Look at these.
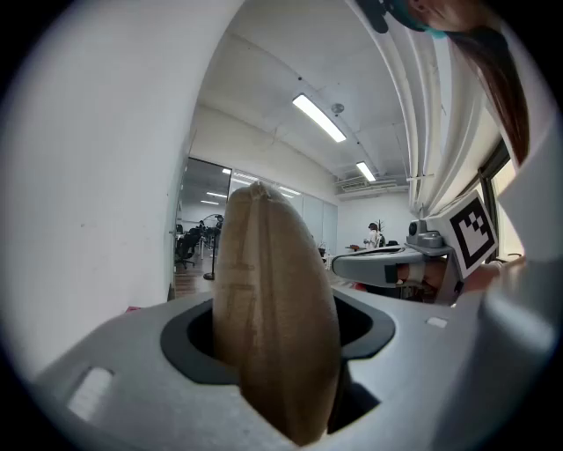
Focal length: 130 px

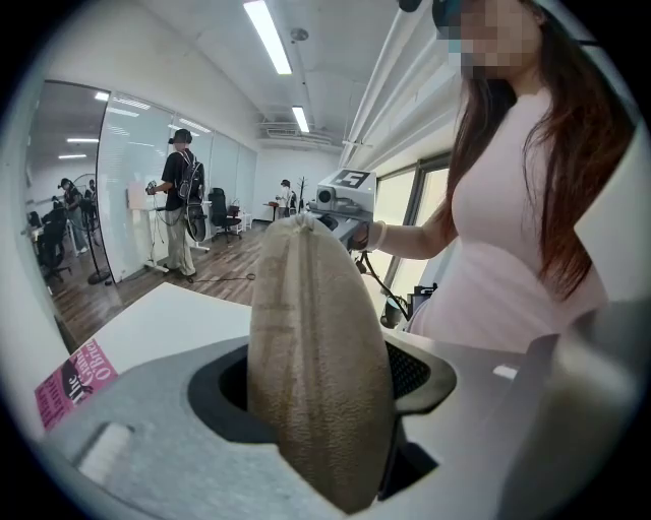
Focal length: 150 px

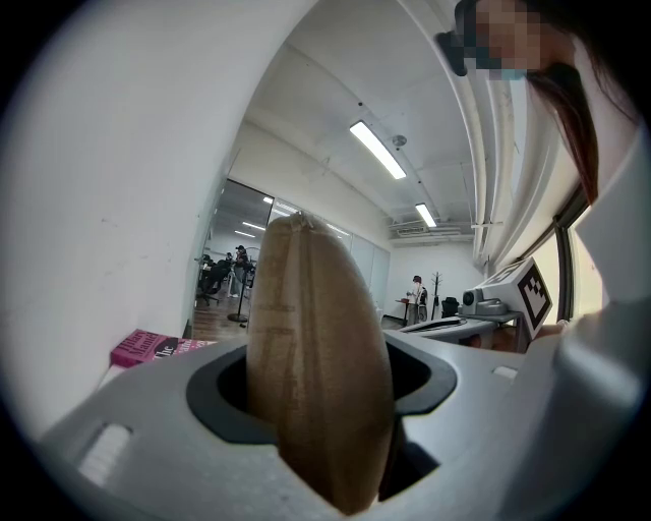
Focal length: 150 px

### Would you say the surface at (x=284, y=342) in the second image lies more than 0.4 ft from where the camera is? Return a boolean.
false

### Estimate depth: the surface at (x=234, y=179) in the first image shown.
9 ft

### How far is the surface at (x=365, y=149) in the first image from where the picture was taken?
10 ft

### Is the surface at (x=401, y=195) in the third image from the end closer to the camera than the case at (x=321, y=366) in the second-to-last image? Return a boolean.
false

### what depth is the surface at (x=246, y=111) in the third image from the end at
8 ft

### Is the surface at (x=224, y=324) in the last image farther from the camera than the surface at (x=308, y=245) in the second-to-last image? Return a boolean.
true

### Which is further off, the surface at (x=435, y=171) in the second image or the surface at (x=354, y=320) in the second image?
the surface at (x=435, y=171) in the second image

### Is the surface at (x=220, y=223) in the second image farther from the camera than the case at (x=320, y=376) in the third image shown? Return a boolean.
true

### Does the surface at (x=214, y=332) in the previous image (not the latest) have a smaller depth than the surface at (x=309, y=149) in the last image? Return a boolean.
true

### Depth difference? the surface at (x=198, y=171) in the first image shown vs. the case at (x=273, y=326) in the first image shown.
8 ft

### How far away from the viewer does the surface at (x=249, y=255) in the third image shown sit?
10 ft

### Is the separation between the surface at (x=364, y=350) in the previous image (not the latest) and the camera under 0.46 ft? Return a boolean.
true

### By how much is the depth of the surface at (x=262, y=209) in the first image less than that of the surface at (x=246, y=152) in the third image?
8 ft

